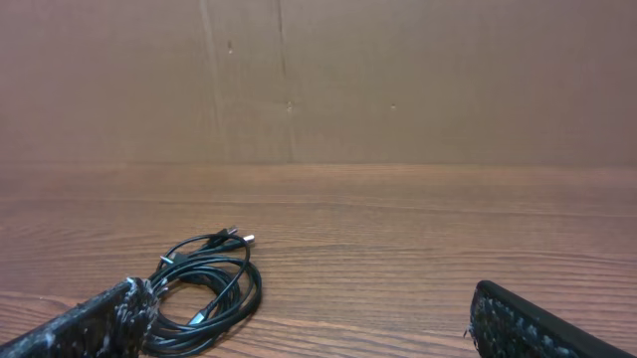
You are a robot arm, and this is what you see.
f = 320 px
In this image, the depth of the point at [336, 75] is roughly 57 centimetres.
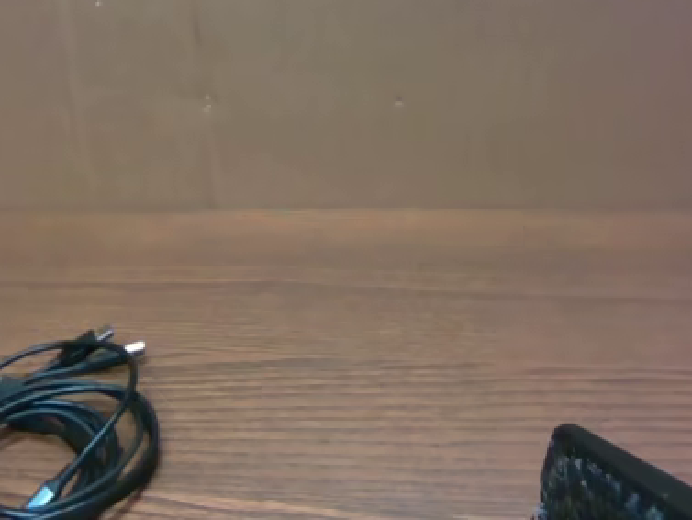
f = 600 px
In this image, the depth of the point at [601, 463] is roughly 9 centimetres.
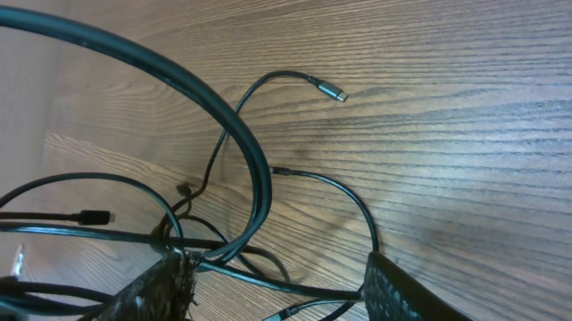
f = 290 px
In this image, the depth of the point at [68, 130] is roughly 65 centimetres.
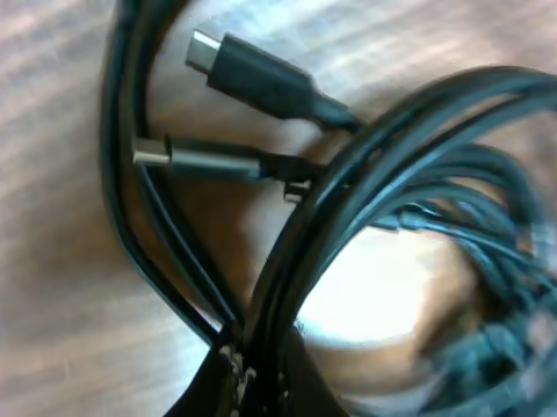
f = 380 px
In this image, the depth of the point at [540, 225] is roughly 12 centimetres.
